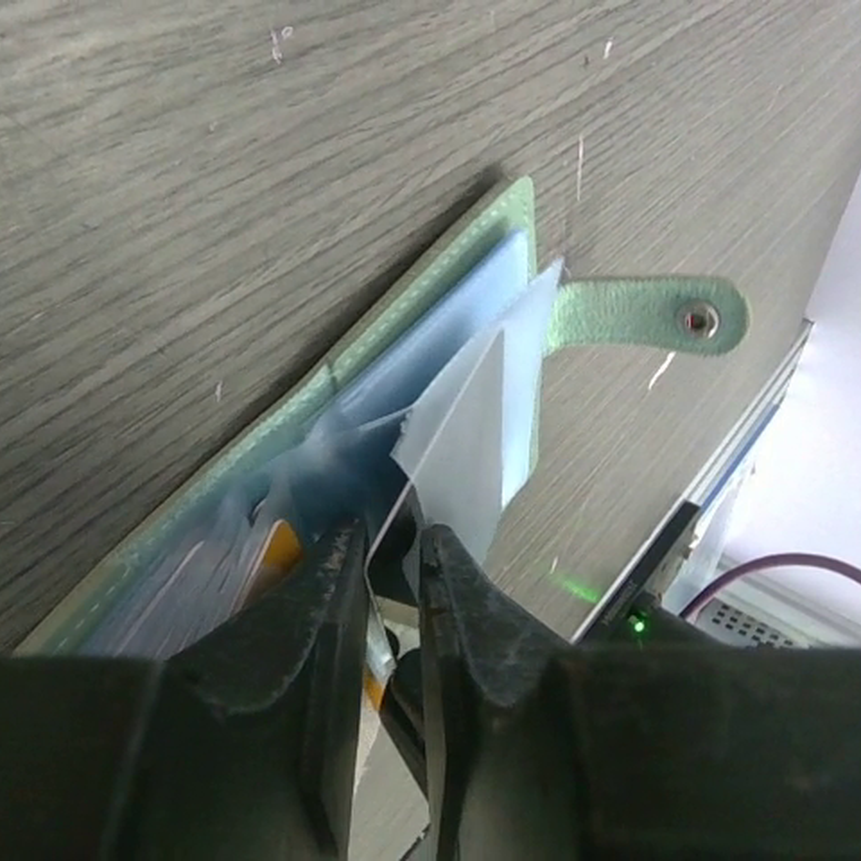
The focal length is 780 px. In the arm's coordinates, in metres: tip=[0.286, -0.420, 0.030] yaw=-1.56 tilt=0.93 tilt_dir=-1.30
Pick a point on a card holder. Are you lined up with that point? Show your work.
Card holder: pixel (393, 350)
Where the gripper would land, going straight down: (386, 527)
Offset right in the picture ≈ 0.012 m
Offset up in the picture ≈ 0.031 m
Picture right, in the arm's axes = (cos(yaw), sin(yaw)) = (cos(-1.56), sin(-1.56)) = (0.011, -1.000)
Picture up, in the arm's axes = (-sin(yaw), cos(yaw)) = (1.000, 0.011)
Move = offset right × picture right + offset up × picture up = 0.012 × (0.011, -1.000) + 0.031 × (1.000, 0.011) = (0.031, -0.012) m
New position = tip + move = (0.286, -0.420) + (0.031, -0.012) = (0.317, -0.432) m
Distance to move = √(0.031² + (-0.012)²) = 0.033 m
Lined up (within 0.02 m)? 0.033 ≥ 0.02, so no
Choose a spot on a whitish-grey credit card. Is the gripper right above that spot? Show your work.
Whitish-grey credit card: pixel (469, 431)
Where the gripper would land, going straight down: (386, 527)
Offset right in the picture ≈ 0.021 m
Offset up in the picture ≈ 0.013 m
Picture right, in the arm's axes = (cos(yaw), sin(yaw)) = (cos(-1.56), sin(-1.56)) = (0.011, -1.000)
Picture up, in the arm's axes = (-sin(yaw), cos(yaw)) = (1.000, 0.011)
Move = offset right × picture right + offset up × picture up = 0.021 × (0.011, -1.000) + 0.013 × (1.000, 0.011) = (0.013, -0.021) m
New position = tip + move = (0.286, -0.420) + (0.013, -0.021) = (0.299, -0.441) m
Distance to move = √(0.013² + (-0.021)²) = 0.025 m
Lined up (within 0.02 m)? 0.025 ≥ 0.02, so no
